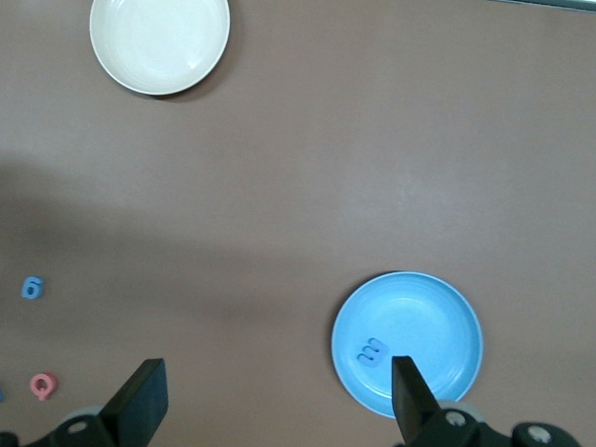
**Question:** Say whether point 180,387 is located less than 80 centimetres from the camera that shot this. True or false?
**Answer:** True

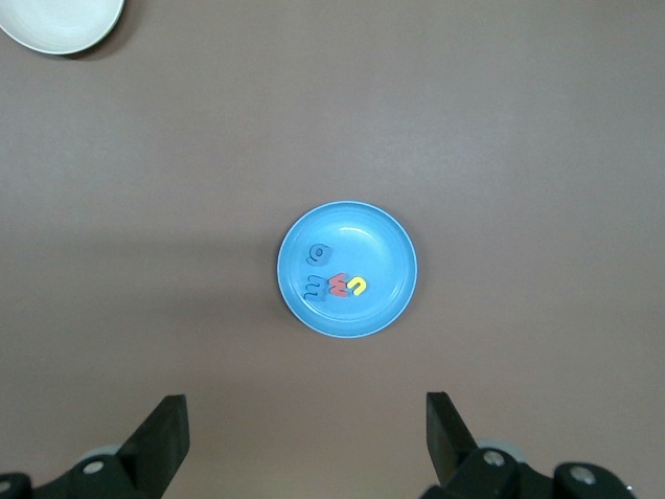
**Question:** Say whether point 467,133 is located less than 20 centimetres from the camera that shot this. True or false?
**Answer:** False

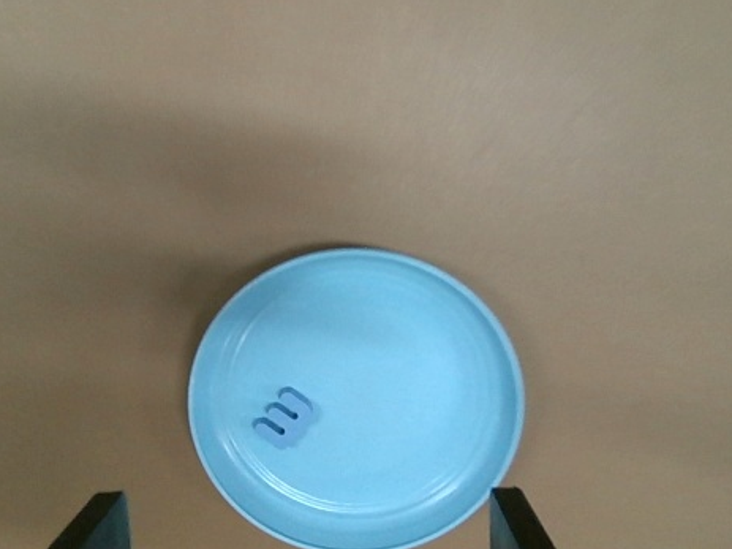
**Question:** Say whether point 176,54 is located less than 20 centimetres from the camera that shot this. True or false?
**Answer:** False

